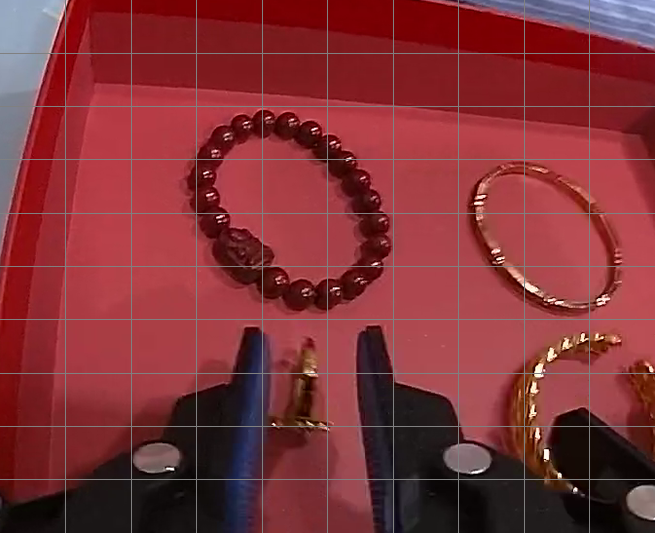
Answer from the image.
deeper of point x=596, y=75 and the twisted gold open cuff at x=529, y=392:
Point x=596, y=75.
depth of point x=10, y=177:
161 millimeters.
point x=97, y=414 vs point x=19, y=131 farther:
Point x=19, y=131.
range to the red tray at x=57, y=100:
129 millimeters.
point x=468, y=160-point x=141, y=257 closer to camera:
Point x=141, y=257.
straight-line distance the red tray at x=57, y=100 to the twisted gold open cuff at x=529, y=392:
147 millimeters.
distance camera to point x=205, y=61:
178 millimeters.
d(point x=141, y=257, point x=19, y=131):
62 millimeters.
